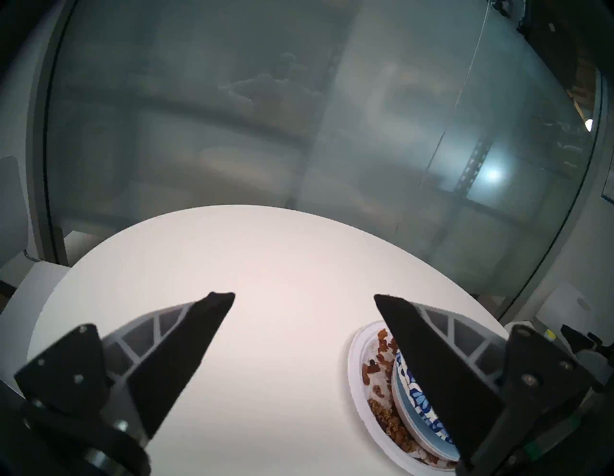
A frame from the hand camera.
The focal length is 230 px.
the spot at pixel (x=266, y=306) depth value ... 36 cm
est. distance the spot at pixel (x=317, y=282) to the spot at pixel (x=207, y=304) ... 38 cm
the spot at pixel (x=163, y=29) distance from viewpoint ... 52 cm
